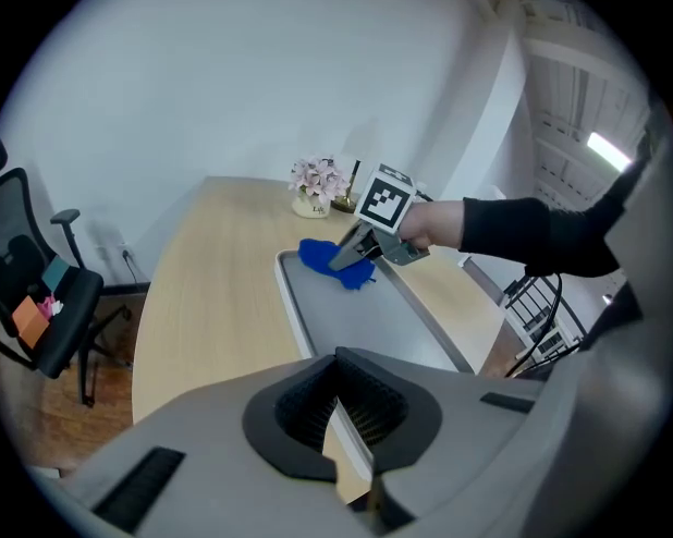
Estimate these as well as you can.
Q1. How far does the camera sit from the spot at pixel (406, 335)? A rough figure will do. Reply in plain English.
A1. From where the picture was taken, the spot at pixel (406, 335) is about 27 centimetres away.

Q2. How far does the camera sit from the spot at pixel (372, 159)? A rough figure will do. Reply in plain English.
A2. From where the picture was taken, the spot at pixel (372, 159) is about 88 centimetres away.

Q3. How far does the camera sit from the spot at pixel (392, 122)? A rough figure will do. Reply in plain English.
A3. From where the picture was taken, the spot at pixel (392, 122) is about 75 centimetres away.

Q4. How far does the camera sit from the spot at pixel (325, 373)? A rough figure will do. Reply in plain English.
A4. From where the picture was taken, the spot at pixel (325, 373) is about 9 centimetres away.

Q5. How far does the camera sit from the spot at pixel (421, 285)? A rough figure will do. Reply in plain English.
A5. From where the picture was taken, the spot at pixel (421, 285) is about 44 centimetres away.

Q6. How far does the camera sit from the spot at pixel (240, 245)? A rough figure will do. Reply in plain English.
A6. From where the picture was taken, the spot at pixel (240, 245) is about 33 centimetres away.

